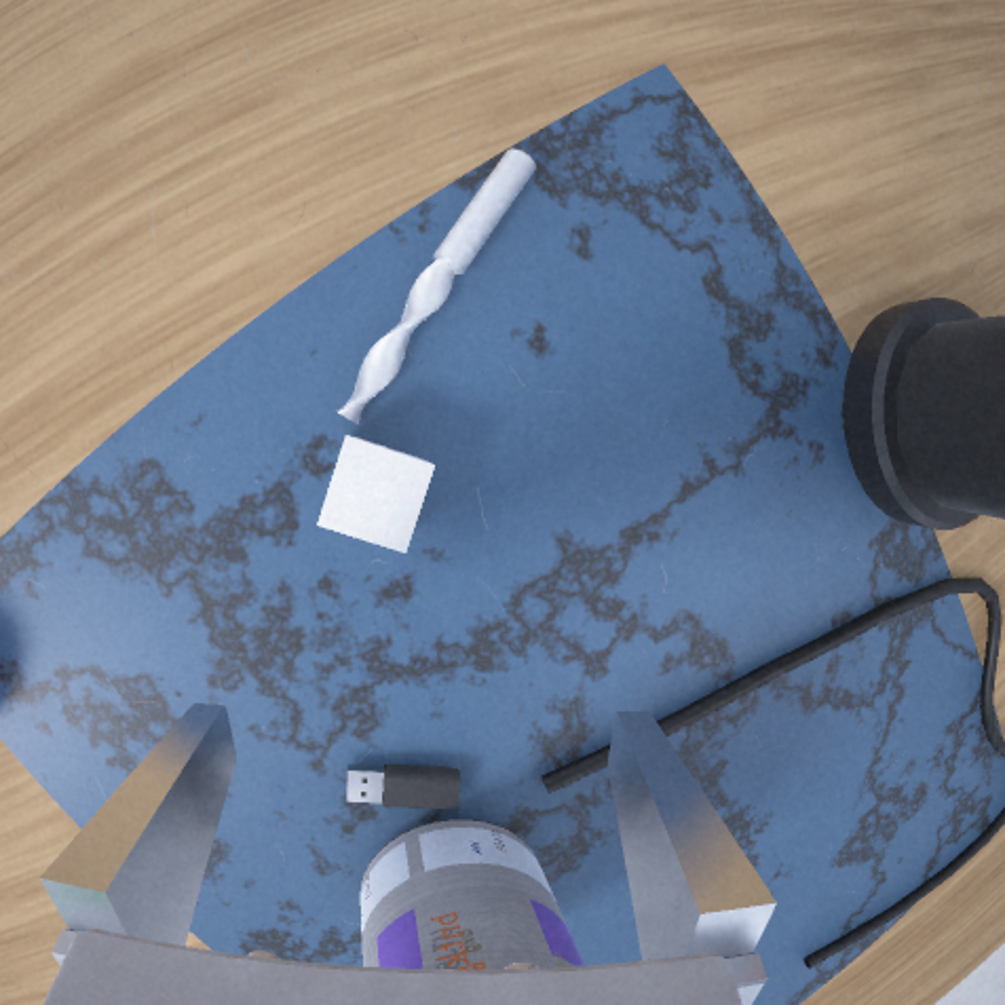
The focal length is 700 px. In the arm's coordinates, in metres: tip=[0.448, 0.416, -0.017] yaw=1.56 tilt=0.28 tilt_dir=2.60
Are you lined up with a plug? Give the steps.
Plug: at (404, 786)
Going straight down, the gripper lands at: (398, 641)
Offset right in the image ≈ 0.001 m
Offset up in the image ≈ -0.047 m
Image right, in the arm's axes = (cos(yaw), sin(yaw)) = (cos(1.56), sin(1.56)) = (0.011, 1.000)
Image up, in the arm's axes = (-sin(yaw), cos(yaw)) = (-1.000, 0.011)
Move = offset right × image right + offset up × image up = 0.001 × (0.011, 1.000) + (-0.047) × (-1.000, 0.011) = (0.047, 0.000) m
Goal = tip + move = (0.448, 0.416) + (0.047, 0.000) = (0.495, 0.416) m
Length of the move = √(0.047² + 0.000²) = 0.047 m
Lined up (within 0.02 m)? 0.047 ≥ 0.02, so no
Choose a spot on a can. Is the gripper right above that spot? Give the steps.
Can: at (461, 902)
Going straight down, the gripper lands at: (398, 641)
Offset right in the image ≈ 0.013 m
Offset up in the image ≈ -0.064 m
Image right, in the arm's axes = (cos(yaw), sin(yaw)) = (cos(1.56), sin(1.56)) = (0.011, 1.000)
Image up, in the arm's axes = (-sin(yaw), cos(yaw)) = (-1.000, 0.011)
Move = offset right × image right + offset up × image up = 0.013 × (0.011, 1.000) + (-0.064) × (-1.000, 0.011) = (0.064, 0.012) m
Goal = tip + move = (0.448, 0.416) + (0.064, 0.012) = (0.512, 0.428) m
Length of the move = √(0.064² + 0.012²) = 0.065 m
Lined up (within 0.02 m)? 0.065 ≥ 0.02, so no
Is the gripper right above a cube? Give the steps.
Cube: at (376, 492)
Going straight down, the gripper lands at: (398, 641)
Offset right in the image ≈ -0.007 m
Offset up in the image ≈ 0.049 m
Image right, in the arm's axes = (cos(yaw), sin(yaw)) = (cos(1.56), sin(1.56)) = (0.011, 1.000)
Image up, in the arm's axes = (-sin(yaw), cos(yaw)) = (-1.000, 0.011)
Move = offset right × image right + offset up × image up = -0.007 × (0.011, 1.000) + 0.049 × (-1.000, 0.011) = (-0.049, -0.006) m
Goal = tip + move = (0.448, 0.416) + (-0.049, -0.006) = (0.399, 0.410) m
Length of the move = √((-0.049)² + (-0.006)²) = 0.049 m
Lined up (within 0.02 m)? 0.049 ≥ 0.02, so no
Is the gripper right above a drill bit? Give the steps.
Drill bit: at (442, 275)
Going straight down, the gripper lands at: (398, 641)
Offset right in the image ≈ 0.012 m
Offset up in the image ≈ 0.111 m
Image right, in the arm's axes = (cos(yaw), sin(yaw)) = (cos(1.56), sin(1.56)) = (0.011, 1.000)
Image up, in the arm's axes = (-sin(yaw), cos(yaw)) = (-1.000, 0.011)
Move = offset right × image right + offset up × image up = 0.012 × (0.011, 1.000) + 0.111 × (-1.000, 0.011) = (-0.111, 0.013) m
Goal = tip + move = (0.448, 0.416) + (-0.111, 0.013) = (0.337, 0.429) m
Length of the move = √((-0.111)² + 0.013²) = 0.112 m
Lined up (within 0.02 m)? 0.112 ≥ 0.02, so no
